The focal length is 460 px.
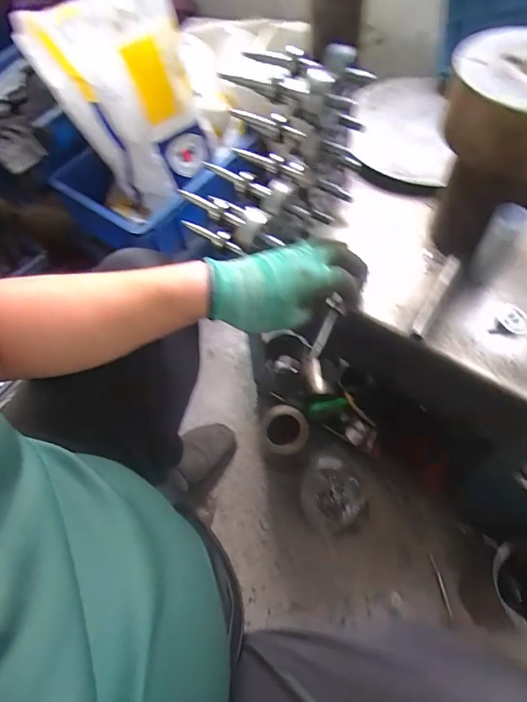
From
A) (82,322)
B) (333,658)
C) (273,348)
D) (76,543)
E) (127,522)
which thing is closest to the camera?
(76,543)

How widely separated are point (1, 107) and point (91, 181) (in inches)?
10.35

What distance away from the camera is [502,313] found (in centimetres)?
53.9

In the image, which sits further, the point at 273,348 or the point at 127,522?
the point at 273,348

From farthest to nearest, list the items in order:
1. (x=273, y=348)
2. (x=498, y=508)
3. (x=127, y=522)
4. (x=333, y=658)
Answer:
(x=273, y=348)
(x=498, y=508)
(x=333, y=658)
(x=127, y=522)

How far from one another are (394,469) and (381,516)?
0.09 metres

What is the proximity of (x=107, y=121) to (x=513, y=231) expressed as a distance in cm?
77.1

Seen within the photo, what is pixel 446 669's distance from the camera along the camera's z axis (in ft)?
1.14

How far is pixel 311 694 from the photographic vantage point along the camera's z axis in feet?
1.24

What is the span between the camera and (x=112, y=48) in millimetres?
782

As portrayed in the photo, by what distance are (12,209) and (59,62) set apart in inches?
15.33

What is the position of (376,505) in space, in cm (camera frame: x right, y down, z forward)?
(21.4, 29.2, 87.2)

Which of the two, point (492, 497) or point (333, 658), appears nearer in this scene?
point (333, 658)

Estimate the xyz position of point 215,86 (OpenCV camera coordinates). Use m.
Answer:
(-0.109, -0.603, 1.045)

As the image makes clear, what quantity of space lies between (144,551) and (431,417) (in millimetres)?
705

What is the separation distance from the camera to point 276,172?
595mm

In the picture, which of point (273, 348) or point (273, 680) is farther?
point (273, 348)

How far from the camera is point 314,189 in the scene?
1.878 feet

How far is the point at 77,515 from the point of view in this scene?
0.33 metres

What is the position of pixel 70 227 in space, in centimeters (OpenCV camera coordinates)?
(-44.7, -28.6, 107.5)

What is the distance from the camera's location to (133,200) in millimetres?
1053

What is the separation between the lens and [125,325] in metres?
0.48

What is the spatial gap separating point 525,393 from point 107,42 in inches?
32.91
